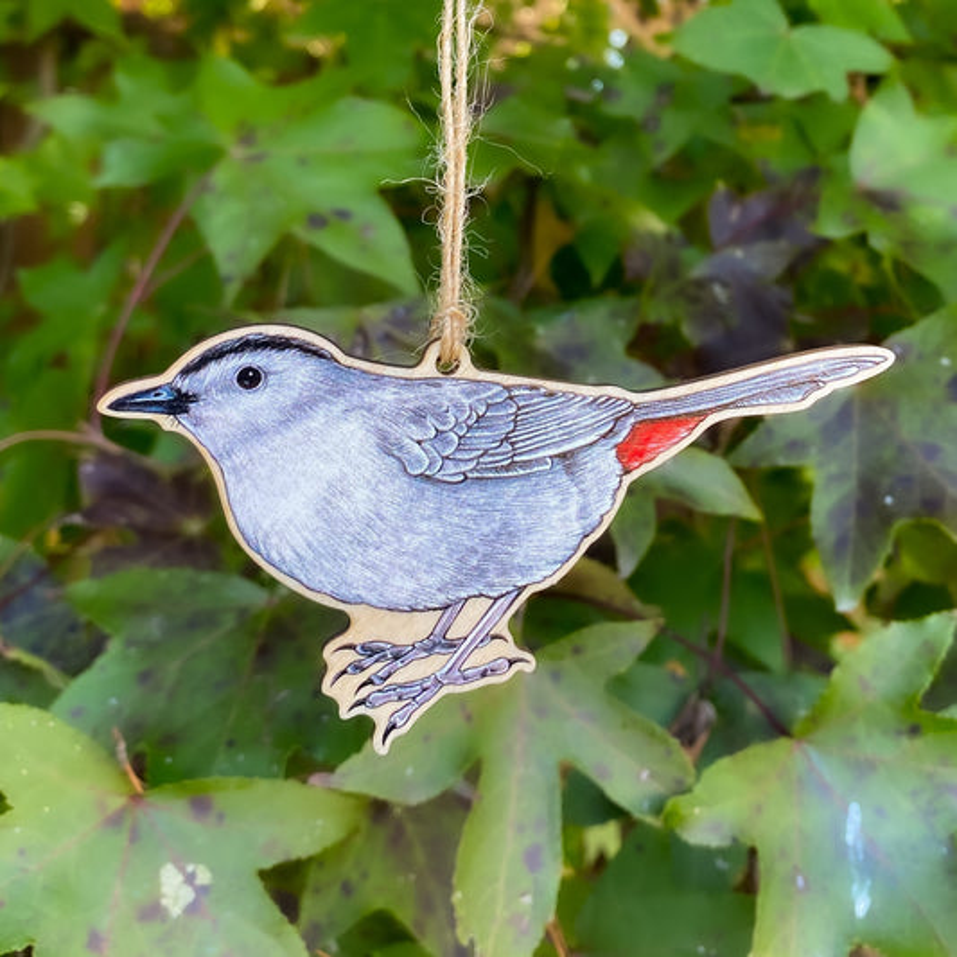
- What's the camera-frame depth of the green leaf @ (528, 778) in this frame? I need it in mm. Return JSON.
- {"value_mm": 237}
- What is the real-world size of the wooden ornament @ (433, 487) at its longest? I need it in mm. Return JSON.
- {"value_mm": 105}
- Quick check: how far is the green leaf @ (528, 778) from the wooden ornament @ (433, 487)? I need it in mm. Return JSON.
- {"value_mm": 54}
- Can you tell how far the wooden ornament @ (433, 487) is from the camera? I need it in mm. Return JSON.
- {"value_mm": 209}
